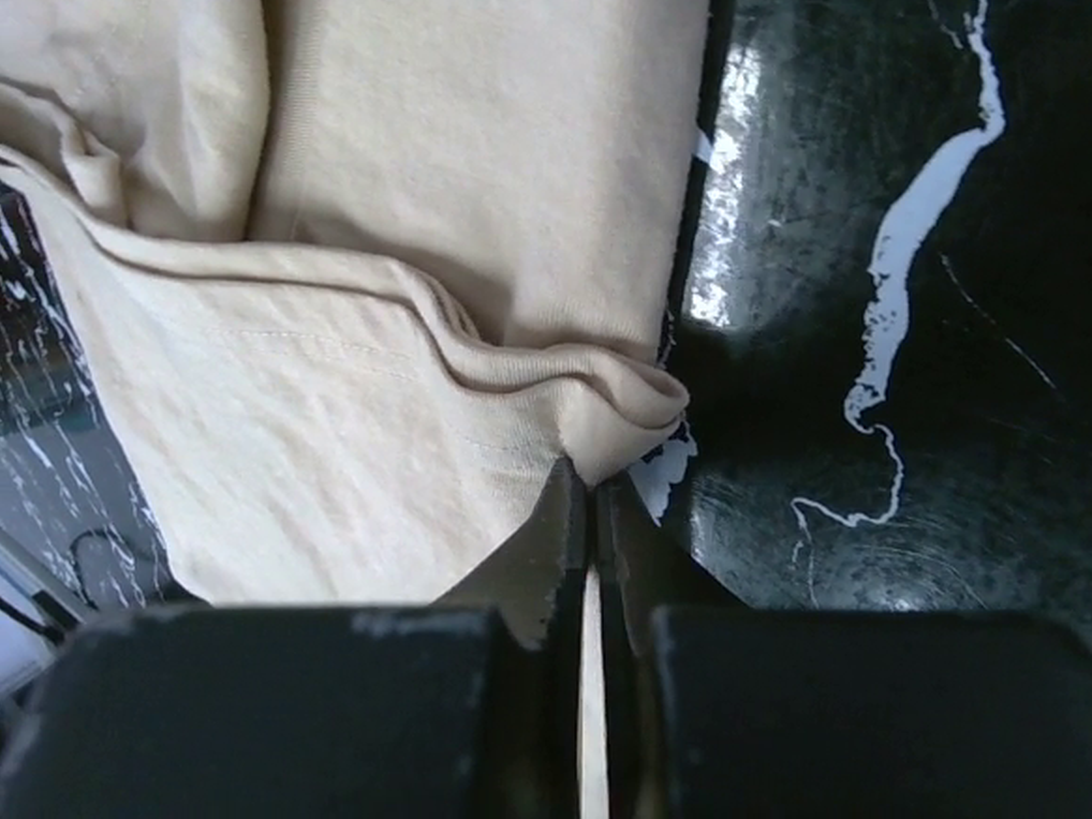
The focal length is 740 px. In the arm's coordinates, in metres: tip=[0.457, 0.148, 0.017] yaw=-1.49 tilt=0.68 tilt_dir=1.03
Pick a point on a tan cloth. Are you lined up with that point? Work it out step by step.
Tan cloth: at (351, 171)
Spot straight below the gripper: (612, 455)
Gap right in the picture: about -0.054 m
Gap up in the picture: about 0.055 m
Picture right, in the arm's axes = (cos(yaw), sin(yaw)) = (cos(-1.49), sin(-1.49)) = (0.081, -0.997)
Picture up, in the arm's axes = (-sin(yaw), cos(yaw)) = (0.997, 0.081)
Move = gap right * picture right + gap up * picture up = -0.054 * (0.081, -0.997) + 0.055 * (0.997, 0.081) = (0.050, 0.058) m
New position = tip + move = (0.457, 0.148) + (0.050, 0.058) = (0.507, 0.206) m
Length of the move = sqrt(0.050^2 + 0.058^2) = 0.077 m
Lined up (within 0.02 m)? 0.077 >= 0.02, so no
